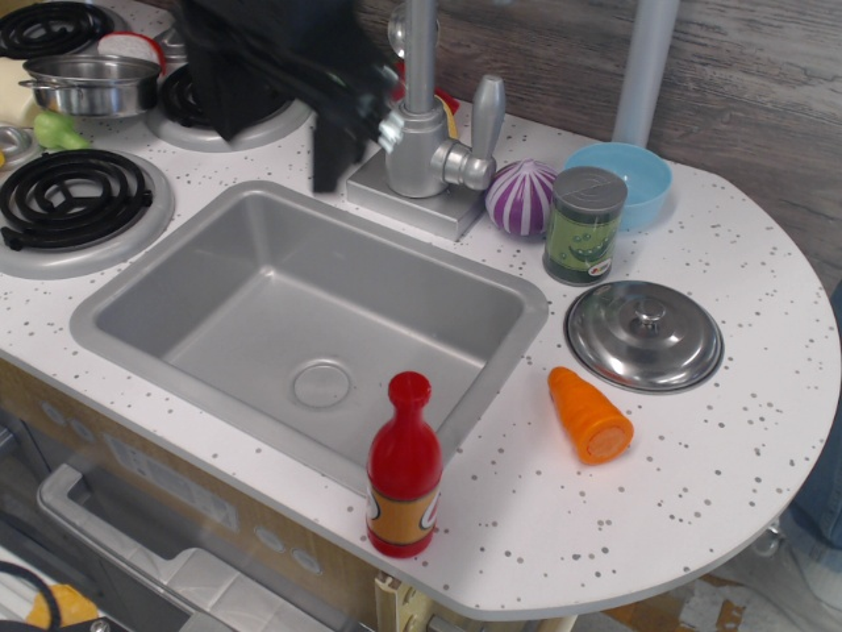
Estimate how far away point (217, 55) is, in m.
0.310
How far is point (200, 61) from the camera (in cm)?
31.0
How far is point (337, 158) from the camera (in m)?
0.307
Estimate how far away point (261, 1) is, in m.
0.273
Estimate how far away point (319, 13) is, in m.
0.282
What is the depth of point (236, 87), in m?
0.333
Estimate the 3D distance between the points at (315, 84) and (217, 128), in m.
0.059
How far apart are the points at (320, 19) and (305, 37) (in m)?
0.009
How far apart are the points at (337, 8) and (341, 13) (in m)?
0.005
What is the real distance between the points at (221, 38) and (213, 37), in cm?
0.3
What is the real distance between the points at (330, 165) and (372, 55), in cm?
4.6
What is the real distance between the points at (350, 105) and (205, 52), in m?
0.062
